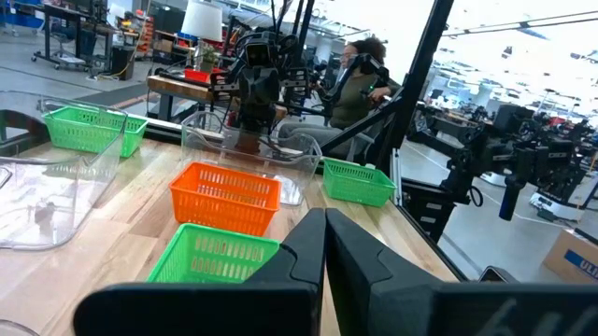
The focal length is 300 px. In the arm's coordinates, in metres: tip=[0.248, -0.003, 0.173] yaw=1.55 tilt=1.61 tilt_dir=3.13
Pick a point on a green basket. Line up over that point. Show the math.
Green basket: pixel (210, 255)
Where the gripper would land: below the image
Offset right in the image ≈ -0.072 m
Offset up in the image ≈ 0.198 m
Image right, in the arm's axes = (cos(yaw), sin(yaw)) = (cos(1.55), sin(1.55)) = (0.021, 1.000)
Image up, in the arm's axes = (-sin(yaw), cos(yaw)) = (-1.000, 0.021)
Move = offset right × image right + offset up × image up = -0.072 × (0.021, 1.000) + 0.198 × (-1.000, 0.021) = (-0.200, -0.068) m
New position = tip + move = (0.248, -0.003) + (-0.200, -0.068) = (0.048, -0.071) m
Distance to move = √((-0.200)² + (-0.068)²) = 0.211 m
Lined up before the move (within 0.02 m)? 0.211 ≥ 0.02, so no
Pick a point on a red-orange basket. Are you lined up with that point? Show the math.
Red-orange basket: pixel (225, 188)
Where the gripper would land: below the image
Offset right in the image ≈ -0.100 m
Offset up in the image ≈ 0.385 m
Image right, in the arm's axes = (cos(yaw), sin(yaw)) = (cos(1.55), sin(1.55)) = (0.021, 1.000)
Image up, in the arm's axes = (-sin(yaw), cos(yaw)) = (-1.000, 0.021)
Move = offset right × image right + offset up × image up = -0.100 × (0.021, 1.000) + 0.385 × (-1.000, 0.021) = (-0.387, -0.092) m
New position = tip + move = (0.248, -0.003) + (-0.387, -0.092) = (-0.139, -0.095) m
Distance to move = √((-0.387)² + (-0.092)²) = 0.398 m
Lined up (within 0.02 m)? 0.398 ≥ 0.02, so no
